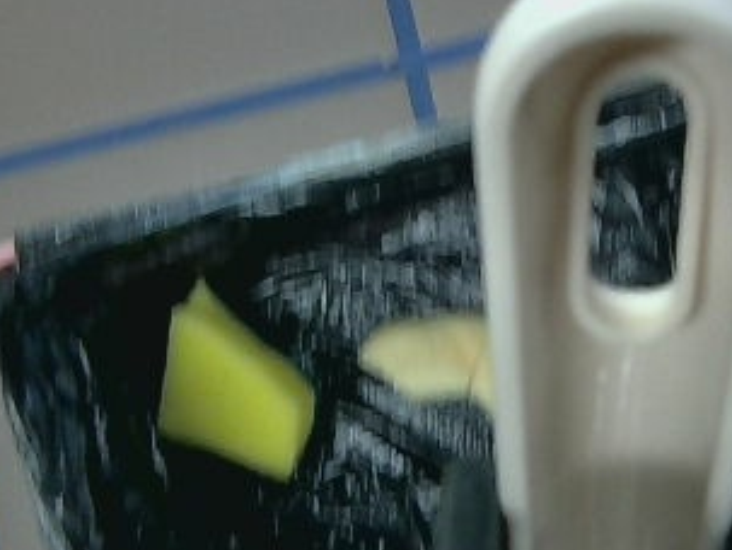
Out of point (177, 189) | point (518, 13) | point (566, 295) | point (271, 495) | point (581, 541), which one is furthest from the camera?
point (177, 189)

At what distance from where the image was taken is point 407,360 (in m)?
0.448

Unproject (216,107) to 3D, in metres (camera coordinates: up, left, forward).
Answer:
(0.071, 0.063, 0.488)

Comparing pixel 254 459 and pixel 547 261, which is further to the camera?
pixel 254 459

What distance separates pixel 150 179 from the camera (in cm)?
49.4

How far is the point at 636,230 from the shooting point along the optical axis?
1.362ft

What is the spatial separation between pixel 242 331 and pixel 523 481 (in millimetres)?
331

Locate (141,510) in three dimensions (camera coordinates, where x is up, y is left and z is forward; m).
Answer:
(-0.095, 0.089, 0.466)

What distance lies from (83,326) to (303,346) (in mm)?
85

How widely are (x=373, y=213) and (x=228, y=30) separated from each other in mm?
109

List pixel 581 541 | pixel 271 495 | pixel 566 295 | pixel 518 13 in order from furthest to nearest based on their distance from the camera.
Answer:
pixel 271 495
pixel 581 541
pixel 566 295
pixel 518 13

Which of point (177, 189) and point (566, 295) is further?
point (177, 189)

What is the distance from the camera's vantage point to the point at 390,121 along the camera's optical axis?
47.2 cm

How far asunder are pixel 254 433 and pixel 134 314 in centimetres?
6.7

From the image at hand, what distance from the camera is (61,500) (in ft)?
1.516

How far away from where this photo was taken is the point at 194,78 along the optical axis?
1.610 ft

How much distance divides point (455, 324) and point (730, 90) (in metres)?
0.341

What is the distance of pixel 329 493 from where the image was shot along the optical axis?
1.493ft

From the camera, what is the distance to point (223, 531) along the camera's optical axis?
18.22 inches

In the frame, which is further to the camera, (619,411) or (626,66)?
(619,411)

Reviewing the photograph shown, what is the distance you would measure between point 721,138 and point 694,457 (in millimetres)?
43

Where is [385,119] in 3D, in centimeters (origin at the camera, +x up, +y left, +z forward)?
(6.5, -0.8, 47.2)

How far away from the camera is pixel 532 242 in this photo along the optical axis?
11.9 cm
